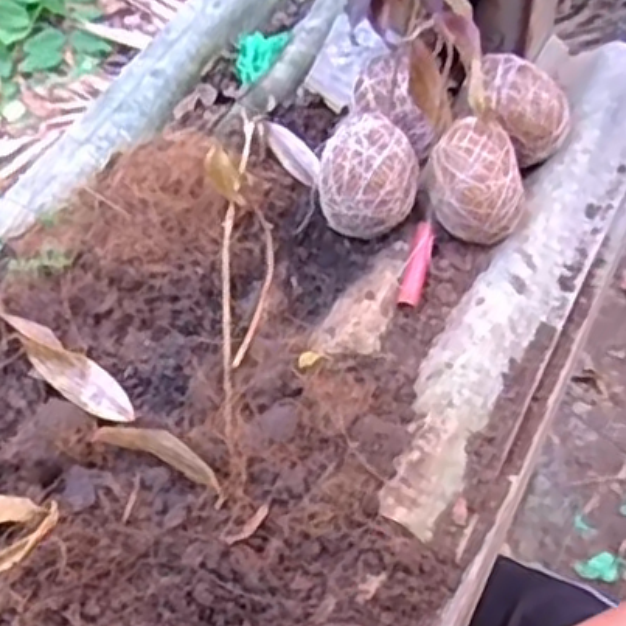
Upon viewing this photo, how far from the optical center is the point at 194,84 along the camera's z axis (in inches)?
28.01

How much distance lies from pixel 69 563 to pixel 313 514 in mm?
125

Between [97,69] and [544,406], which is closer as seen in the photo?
[544,406]

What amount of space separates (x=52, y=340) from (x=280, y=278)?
5.62 inches

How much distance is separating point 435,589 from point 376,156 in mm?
261

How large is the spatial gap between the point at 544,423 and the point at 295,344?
160 millimetres

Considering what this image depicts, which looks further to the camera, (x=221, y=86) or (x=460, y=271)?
(x=221, y=86)

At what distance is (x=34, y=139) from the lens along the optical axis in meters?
2.102

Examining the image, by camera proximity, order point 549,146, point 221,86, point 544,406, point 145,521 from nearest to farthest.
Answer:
1. point 145,521
2. point 544,406
3. point 549,146
4. point 221,86

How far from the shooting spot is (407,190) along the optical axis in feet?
1.898

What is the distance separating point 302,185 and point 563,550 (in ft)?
2.535

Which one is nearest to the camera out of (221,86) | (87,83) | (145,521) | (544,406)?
(145,521)

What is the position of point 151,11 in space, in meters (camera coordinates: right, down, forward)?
(-0.379, -0.714, 2.322)

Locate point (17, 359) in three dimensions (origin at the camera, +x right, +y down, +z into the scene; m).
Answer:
(-0.173, 0.029, 0.557)

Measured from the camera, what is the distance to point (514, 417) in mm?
528

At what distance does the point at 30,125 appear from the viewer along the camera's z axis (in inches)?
83.60

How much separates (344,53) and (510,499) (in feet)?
1.195

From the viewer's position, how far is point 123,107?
69.1cm

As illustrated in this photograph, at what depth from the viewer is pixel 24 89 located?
2.187 metres

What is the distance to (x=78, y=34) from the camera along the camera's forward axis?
2.292m

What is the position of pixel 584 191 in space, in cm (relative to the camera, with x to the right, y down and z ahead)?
(18.9, -8.4, 62.7)

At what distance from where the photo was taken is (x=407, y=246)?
587 millimetres

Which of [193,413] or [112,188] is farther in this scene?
[112,188]
